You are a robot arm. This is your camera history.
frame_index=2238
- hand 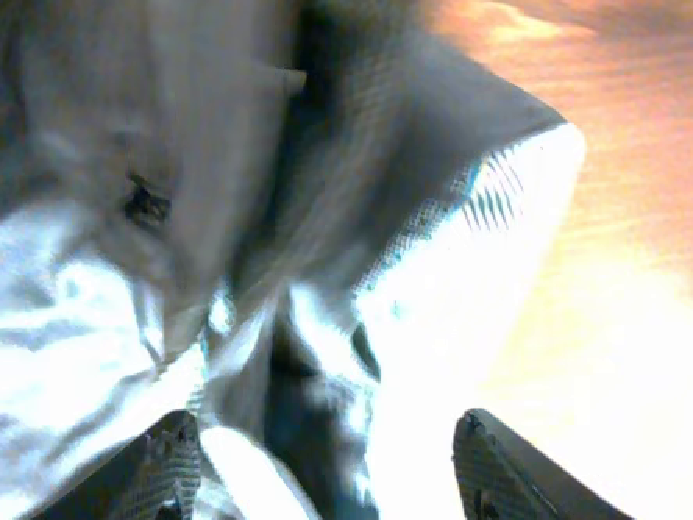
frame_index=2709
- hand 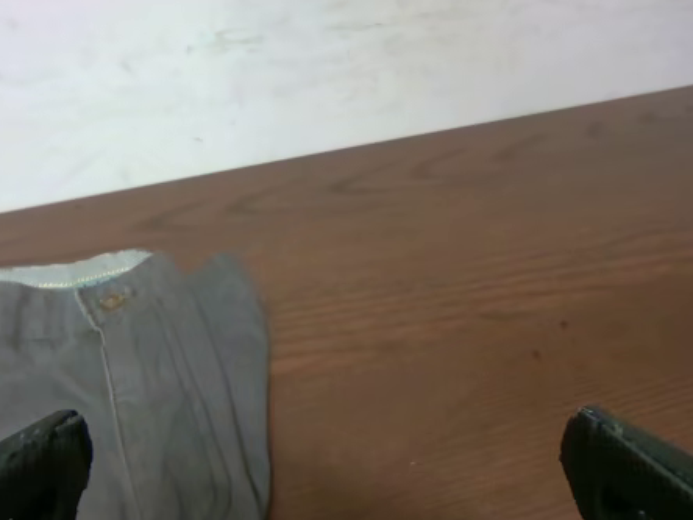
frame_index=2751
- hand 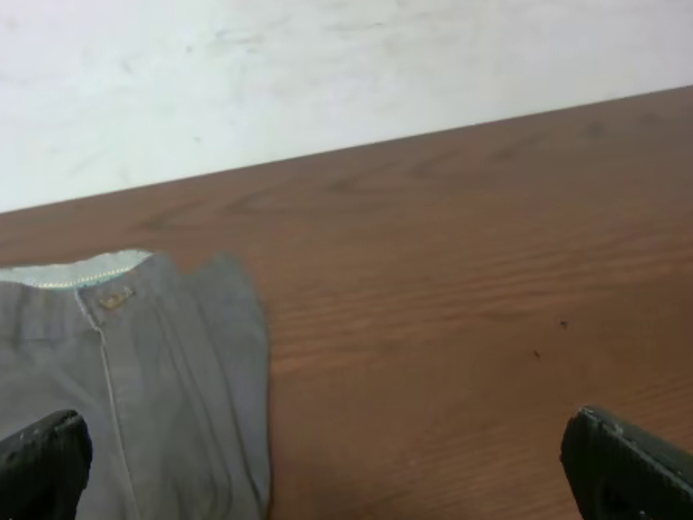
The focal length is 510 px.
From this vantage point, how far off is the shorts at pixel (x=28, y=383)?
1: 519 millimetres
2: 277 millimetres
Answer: 2
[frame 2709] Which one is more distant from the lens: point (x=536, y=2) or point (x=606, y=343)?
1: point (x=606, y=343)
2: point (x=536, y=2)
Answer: 2
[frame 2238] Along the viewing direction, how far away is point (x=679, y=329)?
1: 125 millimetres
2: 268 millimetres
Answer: 2
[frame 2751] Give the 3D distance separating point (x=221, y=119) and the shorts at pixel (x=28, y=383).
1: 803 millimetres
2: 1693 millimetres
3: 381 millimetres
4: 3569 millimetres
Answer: 3
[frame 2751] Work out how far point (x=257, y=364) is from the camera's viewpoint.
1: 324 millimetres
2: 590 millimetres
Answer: 1
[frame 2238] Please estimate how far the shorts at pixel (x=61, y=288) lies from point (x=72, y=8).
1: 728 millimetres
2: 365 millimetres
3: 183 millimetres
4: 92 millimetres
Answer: 4
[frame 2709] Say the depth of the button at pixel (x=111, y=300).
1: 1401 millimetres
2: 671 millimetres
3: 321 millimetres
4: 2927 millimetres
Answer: 3
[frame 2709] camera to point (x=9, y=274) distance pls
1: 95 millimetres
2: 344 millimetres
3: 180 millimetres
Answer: 2
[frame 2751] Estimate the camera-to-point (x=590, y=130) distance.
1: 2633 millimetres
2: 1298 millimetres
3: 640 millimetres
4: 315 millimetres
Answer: 3
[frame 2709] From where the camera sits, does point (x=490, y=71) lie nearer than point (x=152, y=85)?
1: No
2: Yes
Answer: 1
